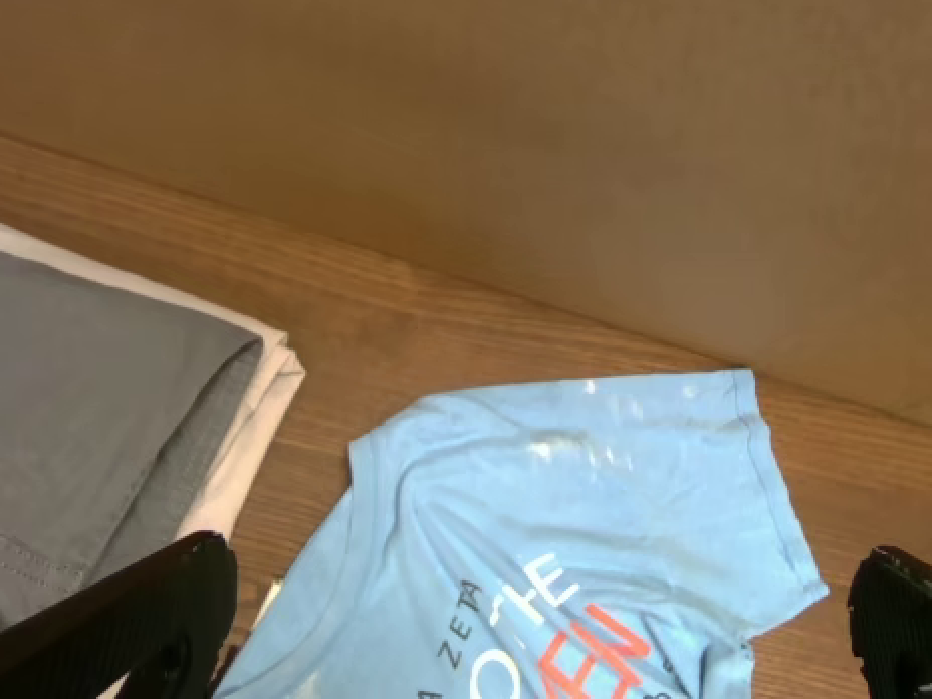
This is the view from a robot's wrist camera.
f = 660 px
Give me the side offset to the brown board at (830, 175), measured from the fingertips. Right by 15.1 cm
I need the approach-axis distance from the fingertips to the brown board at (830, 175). 28.2 cm
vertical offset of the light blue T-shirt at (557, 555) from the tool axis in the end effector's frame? Down by 25.8 cm
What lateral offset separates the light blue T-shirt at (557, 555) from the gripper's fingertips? Right by 0.6 cm
